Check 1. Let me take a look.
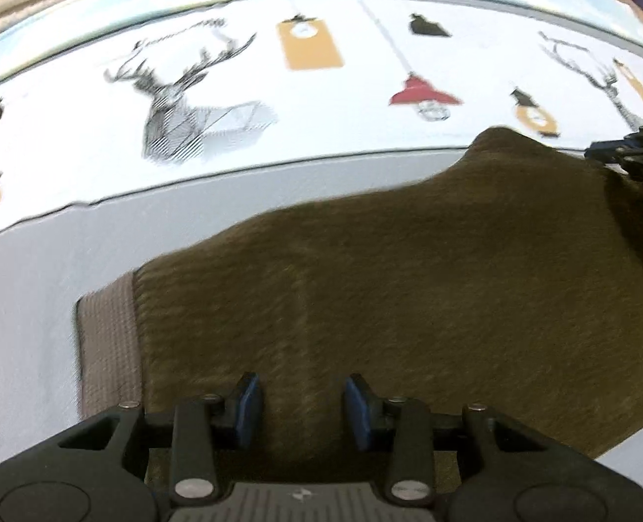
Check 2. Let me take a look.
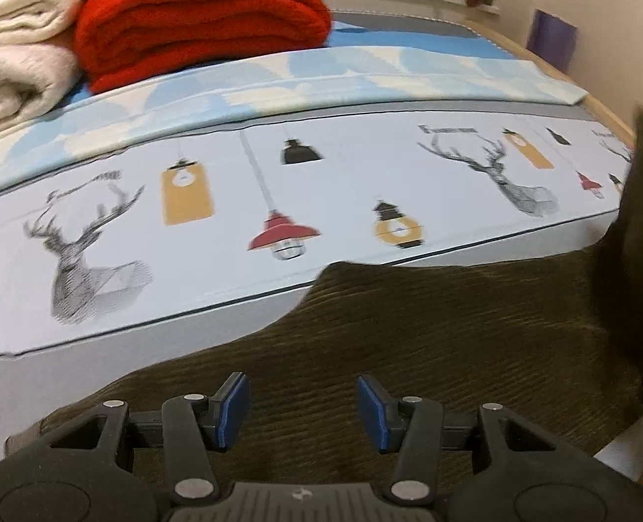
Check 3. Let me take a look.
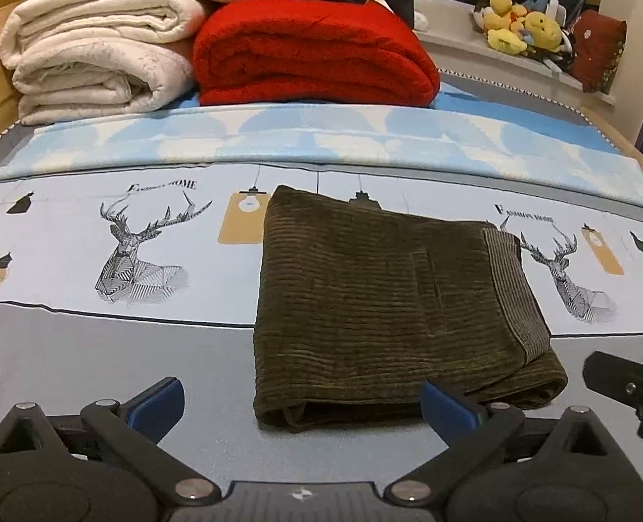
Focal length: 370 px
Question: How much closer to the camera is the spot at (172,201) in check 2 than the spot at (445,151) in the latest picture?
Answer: 25.7 centimeters

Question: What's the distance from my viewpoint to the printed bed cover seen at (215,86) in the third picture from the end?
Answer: 33.2 centimeters

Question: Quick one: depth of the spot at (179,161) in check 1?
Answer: 28.9 centimeters

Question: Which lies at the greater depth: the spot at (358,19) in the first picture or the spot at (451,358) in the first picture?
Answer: the spot at (358,19) in the first picture

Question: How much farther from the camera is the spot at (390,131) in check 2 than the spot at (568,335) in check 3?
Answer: 19.1 centimeters

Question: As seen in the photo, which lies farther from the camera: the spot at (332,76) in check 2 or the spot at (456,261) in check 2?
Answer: the spot at (332,76) in check 2

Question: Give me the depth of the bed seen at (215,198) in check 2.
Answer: 43.9 centimeters

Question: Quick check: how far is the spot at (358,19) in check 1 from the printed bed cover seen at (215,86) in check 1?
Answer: 21.6 centimeters

